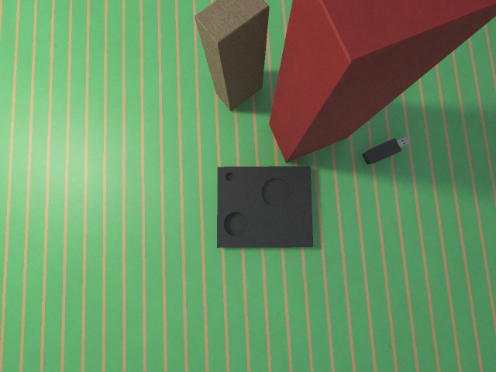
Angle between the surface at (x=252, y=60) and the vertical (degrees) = 0
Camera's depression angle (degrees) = 83
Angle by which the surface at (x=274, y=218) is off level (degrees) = 0
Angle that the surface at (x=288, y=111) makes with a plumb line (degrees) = 0
